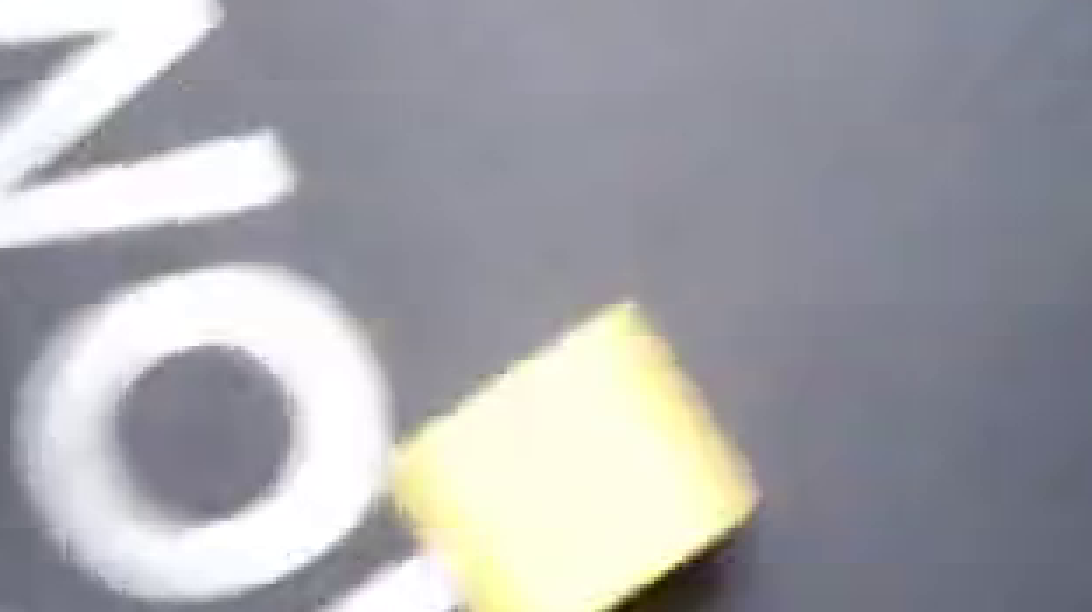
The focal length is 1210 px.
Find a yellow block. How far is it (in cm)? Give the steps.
Location: (582, 470)
Edge pixels: (501, 375), (637, 588)
Apparent size = sqrt((637 - 501)^2 + (588 - 375)^2) = 253 px
Real size ≈ 2.7 cm
Distance = focal length * real size / apparent size = 1210 * 2.7 / 253 = 12.9 cm
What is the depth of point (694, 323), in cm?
14.4
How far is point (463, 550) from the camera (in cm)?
13.1
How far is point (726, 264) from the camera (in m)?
0.143
